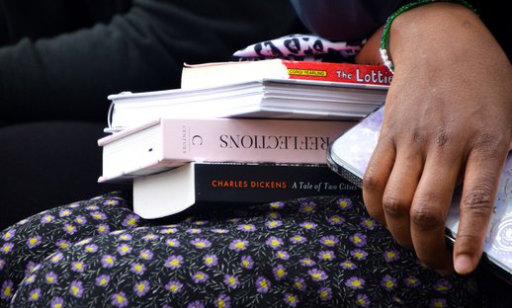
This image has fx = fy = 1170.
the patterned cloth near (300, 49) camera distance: 83.8cm
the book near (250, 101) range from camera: 76.4cm
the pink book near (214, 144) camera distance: 77.3cm
